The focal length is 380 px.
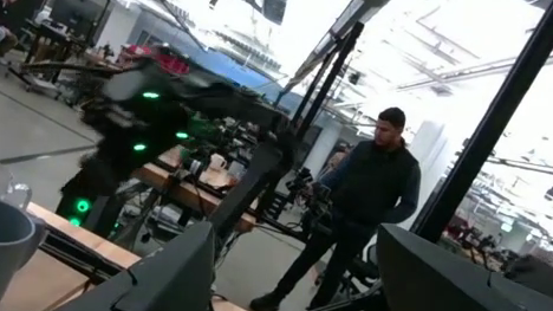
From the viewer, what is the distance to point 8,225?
0.34 meters

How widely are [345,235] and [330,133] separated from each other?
90.35 inches

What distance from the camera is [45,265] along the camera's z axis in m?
0.45

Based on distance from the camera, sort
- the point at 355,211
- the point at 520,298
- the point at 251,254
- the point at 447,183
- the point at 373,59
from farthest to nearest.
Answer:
1. the point at 373,59
2. the point at 251,254
3. the point at 355,211
4. the point at 447,183
5. the point at 520,298

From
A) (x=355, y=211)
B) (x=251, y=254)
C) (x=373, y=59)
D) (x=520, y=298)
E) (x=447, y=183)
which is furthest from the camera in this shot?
(x=373, y=59)

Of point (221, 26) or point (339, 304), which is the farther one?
point (221, 26)

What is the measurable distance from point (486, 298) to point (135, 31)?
561.4 centimetres

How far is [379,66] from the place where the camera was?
481.9 cm

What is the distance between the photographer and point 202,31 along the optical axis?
16.719 ft

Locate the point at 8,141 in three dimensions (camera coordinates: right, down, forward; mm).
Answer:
(-2286, -121, 3195)

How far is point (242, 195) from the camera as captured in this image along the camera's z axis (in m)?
0.65

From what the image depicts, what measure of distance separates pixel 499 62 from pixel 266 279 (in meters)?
3.05

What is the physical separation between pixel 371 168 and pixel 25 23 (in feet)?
15.55

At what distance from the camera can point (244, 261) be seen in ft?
11.14

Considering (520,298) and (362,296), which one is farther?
(362,296)

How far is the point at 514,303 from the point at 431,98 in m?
4.95

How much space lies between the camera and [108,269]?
75.3 centimetres

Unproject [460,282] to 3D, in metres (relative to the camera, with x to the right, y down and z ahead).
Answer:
(0.034, 0.024, 0.070)

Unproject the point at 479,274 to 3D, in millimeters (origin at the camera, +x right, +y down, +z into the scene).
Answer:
(40, 23, 74)

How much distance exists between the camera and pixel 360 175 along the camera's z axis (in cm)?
274.5

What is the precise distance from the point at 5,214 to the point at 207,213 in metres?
1.44

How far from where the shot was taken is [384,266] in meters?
0.10
